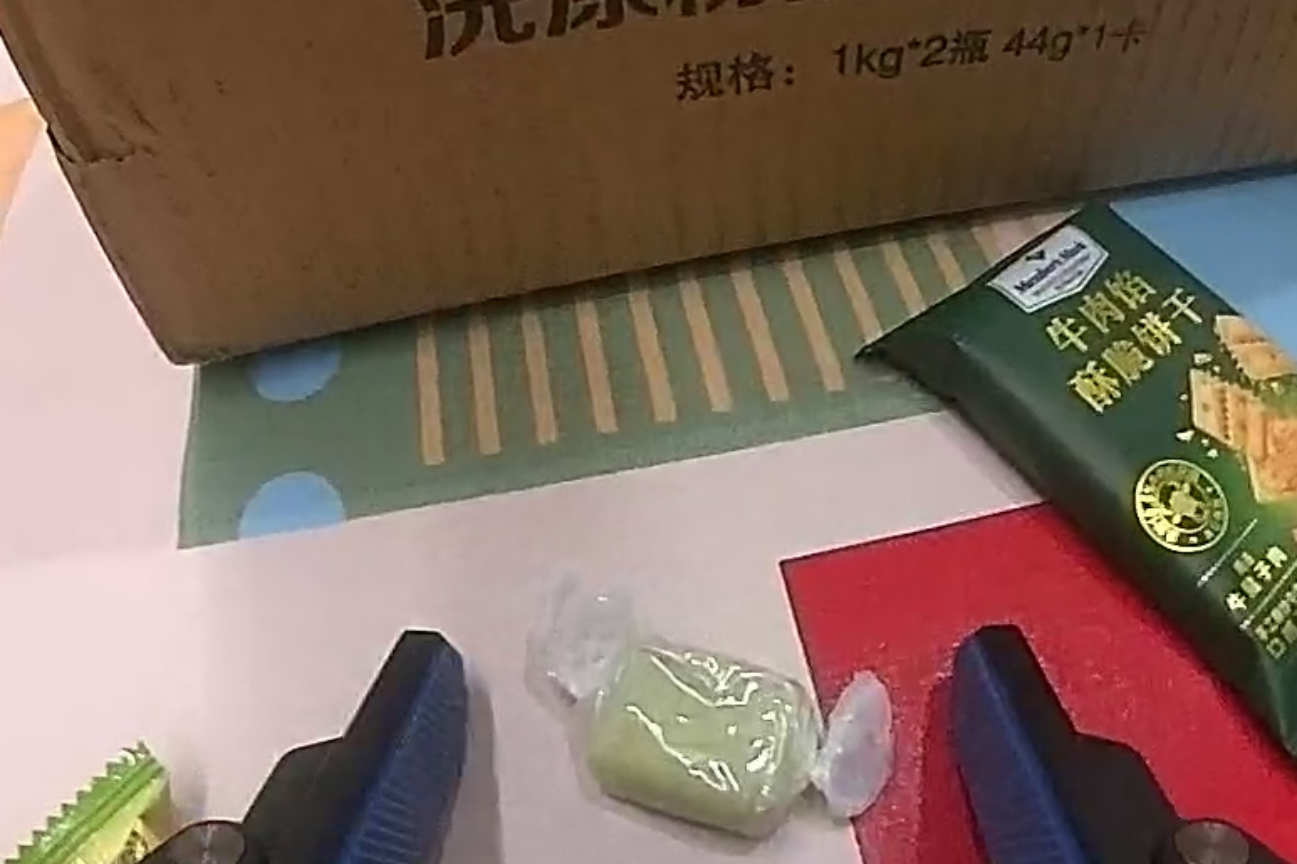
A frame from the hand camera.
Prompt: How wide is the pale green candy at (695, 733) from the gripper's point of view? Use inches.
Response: That'd be about 1.0in.

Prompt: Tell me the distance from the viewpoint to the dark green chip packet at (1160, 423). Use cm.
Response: I'd say 13.3cm.

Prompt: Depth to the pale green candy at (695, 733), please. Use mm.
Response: Looks like 113mm.

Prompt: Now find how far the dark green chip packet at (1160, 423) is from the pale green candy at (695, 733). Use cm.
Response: Straight line: 7.6cm.

